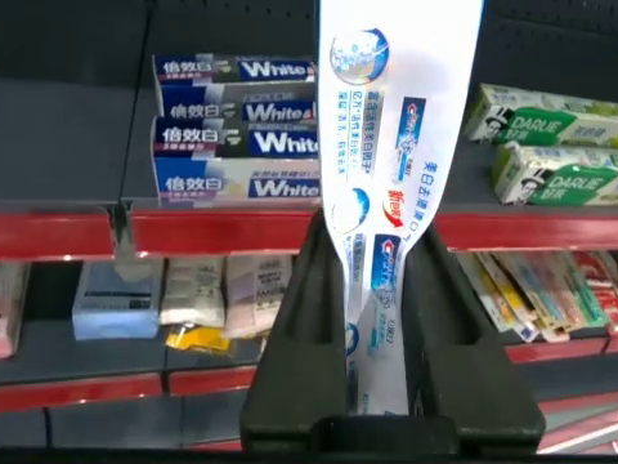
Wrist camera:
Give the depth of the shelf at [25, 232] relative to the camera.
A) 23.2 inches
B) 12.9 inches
B
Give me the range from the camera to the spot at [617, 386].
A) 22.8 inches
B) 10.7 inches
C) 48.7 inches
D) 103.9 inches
C
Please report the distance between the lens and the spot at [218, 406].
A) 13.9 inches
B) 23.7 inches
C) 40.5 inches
C
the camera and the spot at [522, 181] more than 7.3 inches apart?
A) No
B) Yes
B
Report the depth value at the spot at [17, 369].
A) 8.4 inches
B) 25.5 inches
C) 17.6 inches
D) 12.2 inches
B
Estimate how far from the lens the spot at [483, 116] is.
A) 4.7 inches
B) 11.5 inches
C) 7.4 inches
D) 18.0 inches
D
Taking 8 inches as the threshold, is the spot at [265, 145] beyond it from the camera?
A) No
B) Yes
B
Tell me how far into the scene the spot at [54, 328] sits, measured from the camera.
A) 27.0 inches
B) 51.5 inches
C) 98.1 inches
A
